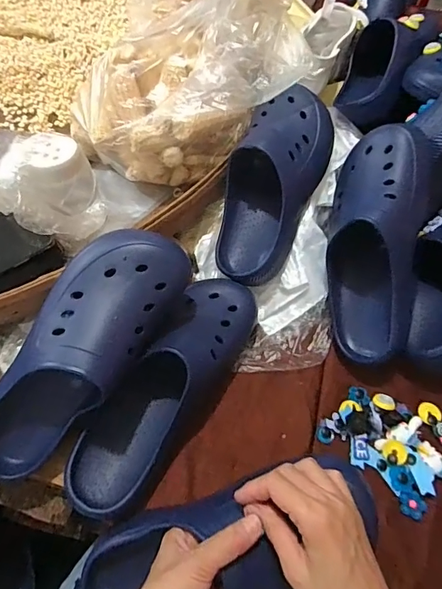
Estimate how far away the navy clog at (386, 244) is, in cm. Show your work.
Edges: (395, 123), (353, 364)
Actual span ≈ 29.6 cm
Span in pixels = √((395 − 353)² + (364 − 123)²) = 245 px
Focal length ≈ 430 px
Distance = focal length × actual span ÷ span in pixels = 430 × 29.6 ÷ 245 = 52.0 cm
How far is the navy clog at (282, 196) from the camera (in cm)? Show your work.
Edges: (310, 91), (227, 277)
Actual span ≈ 26.7 cm
Span in pixels = √((310 − 227)² + (277 − 91)²) = 204 px
Distance = focal length × actual span ÷ span in pixels = 430 × 26.7 ÷ 204 = 56.3 cm
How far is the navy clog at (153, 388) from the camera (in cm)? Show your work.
Edges: (244, 285), (79, 514)
Actual span ≈ 30.5 cm
Span in pixels = √((244 − 79)² + (514 − 285)²) = 282 px
Distance = focal length × actual span ÷ span in pixels = 430 × 30.5 ÷ 282 = 46.5 cm
